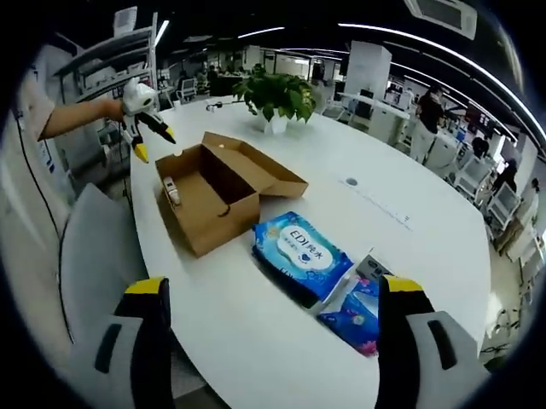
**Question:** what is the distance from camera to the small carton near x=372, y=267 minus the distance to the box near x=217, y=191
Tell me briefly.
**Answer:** Depth difference is -19.2 centimetres.

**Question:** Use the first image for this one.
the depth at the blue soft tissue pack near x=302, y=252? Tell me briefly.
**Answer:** I'd say 29.3 centimetres.

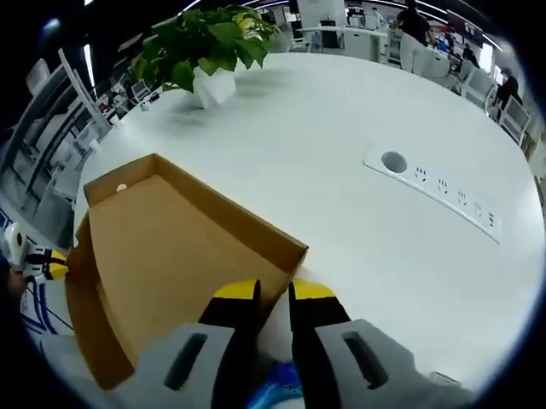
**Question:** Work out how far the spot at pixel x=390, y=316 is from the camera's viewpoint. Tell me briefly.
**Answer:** Somewhere near 12.0 centimetres.

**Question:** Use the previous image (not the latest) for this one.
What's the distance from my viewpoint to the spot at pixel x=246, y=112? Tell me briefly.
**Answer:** It's roughly 107.6 centimetres from the lens.

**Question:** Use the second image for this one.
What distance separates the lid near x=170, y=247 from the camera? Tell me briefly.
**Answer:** Estimated at 16.6 centimetres.

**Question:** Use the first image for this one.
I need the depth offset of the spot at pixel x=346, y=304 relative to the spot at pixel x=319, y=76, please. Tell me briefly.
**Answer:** Estimated -464.9 centimetres.

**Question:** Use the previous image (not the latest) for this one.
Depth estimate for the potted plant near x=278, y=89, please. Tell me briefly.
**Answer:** 61.2 centimetres or so.

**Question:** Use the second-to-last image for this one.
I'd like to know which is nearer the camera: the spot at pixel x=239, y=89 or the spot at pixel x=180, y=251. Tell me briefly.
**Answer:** The spot at pixel x=180, y=251 is closer.

